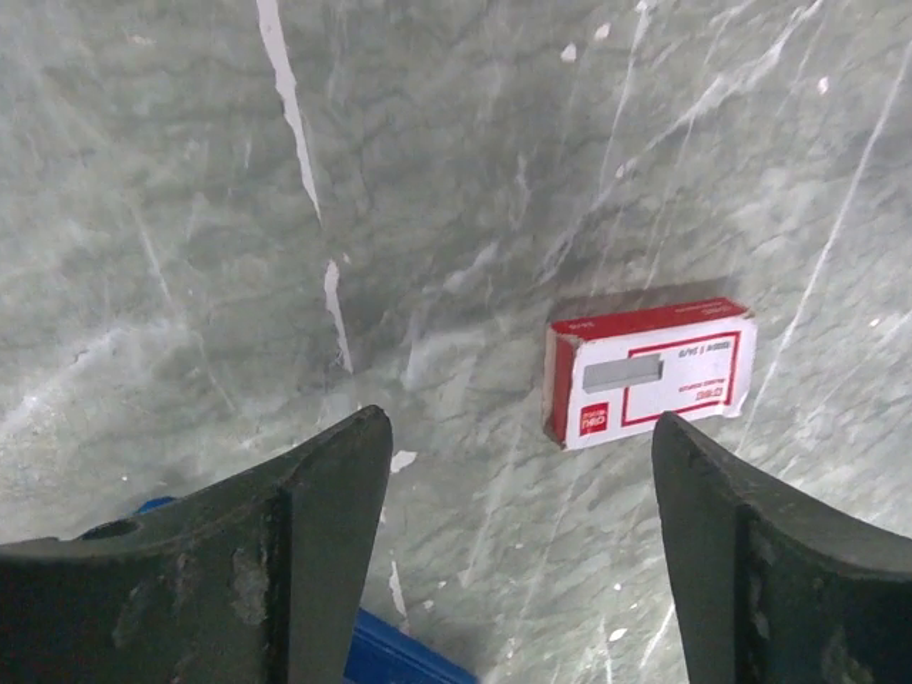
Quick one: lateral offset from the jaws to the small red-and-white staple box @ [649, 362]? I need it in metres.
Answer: Right: 0.038 meters
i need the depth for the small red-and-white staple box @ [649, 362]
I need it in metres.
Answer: 0.188 meters
